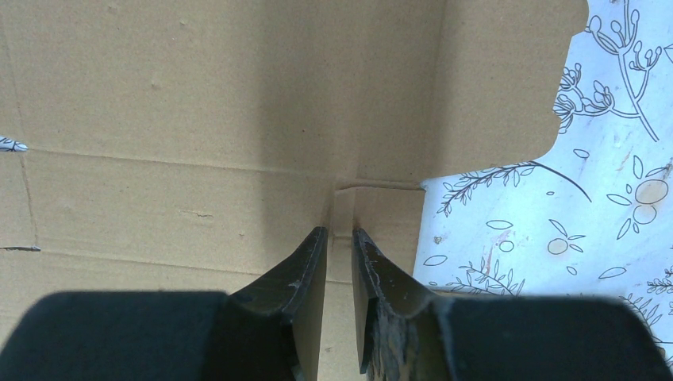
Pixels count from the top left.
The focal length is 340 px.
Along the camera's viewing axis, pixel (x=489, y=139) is 13.6 centimeters out.
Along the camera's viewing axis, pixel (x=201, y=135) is 14.0 centimeters out.
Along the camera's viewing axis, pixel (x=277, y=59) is 12.9 centimeters out.
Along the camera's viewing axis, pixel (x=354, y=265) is 14.9 centimeters out.
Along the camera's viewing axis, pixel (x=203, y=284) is 16.2 centimeters out.
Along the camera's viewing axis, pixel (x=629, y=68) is 12.7 centimeters out.
